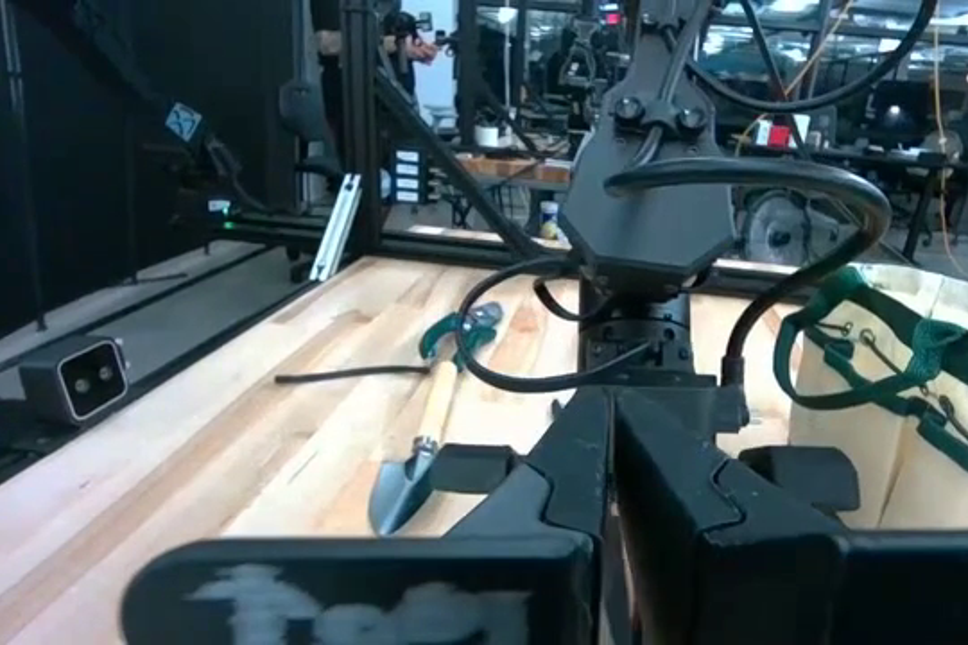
You're looking through the wrist camera. How would you move to aim straight at the bag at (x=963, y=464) (metres)?
0.167 to the right, 0.094 down
Depth to the bag, please. Measure in metres. Just the number.
0.256
